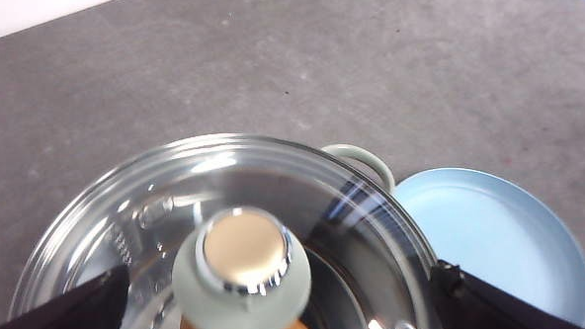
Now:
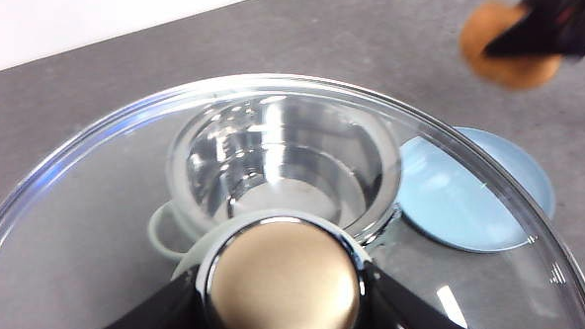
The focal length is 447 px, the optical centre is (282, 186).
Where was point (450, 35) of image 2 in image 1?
[395, 35]
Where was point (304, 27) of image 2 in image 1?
[213, 32]
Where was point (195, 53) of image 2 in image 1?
[57, 81]
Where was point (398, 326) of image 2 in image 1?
on the gripper
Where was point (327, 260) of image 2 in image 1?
moved
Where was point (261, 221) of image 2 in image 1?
moved
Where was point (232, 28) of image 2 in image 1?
[111, 38]
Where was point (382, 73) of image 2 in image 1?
[327, 93]
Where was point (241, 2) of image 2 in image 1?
[119, 0]
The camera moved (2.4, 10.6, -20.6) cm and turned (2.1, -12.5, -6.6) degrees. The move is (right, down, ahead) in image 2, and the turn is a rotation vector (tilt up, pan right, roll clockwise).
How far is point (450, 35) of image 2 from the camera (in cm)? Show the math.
Same point in image 1: (395, 35)
Lens distortion: small
Without the rotation = (395, 35) rotated by (-2.1, 12.5, 6.6) degrees = (522, 61)
Parallax in x = 522 - 450 = 72 px
Pixels from centre = 522 - 282 = 240 px
Depth = (focal length * move right - pixels from centre * move ahead) / parallax = (447 * 2.4 - 240 * (-20.6)) / 72 = (1072.8 - (-4944)) / 72 = 6016.8 / 72 = 83.6 cm
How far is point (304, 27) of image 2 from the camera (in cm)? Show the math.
Same point in image 1: (213, 32)
Lens distortion: small
Without the rotation = (213, 32) rotated by (-2.1, 12.5, 6.6) degrees = (328, 50)
Parallax in x = 328 - 304 = 24 px
Pixels from centre = 328 - 282 = 46 px
Depth = (focal length * move right - pixels from centre * move ahead) / parallax = (447 * 2.4 - 46 * (-20.6)) / 24 = (1072.8 - (-947.6)) / 24 = 2020.4 / 24 = 84.2 cm
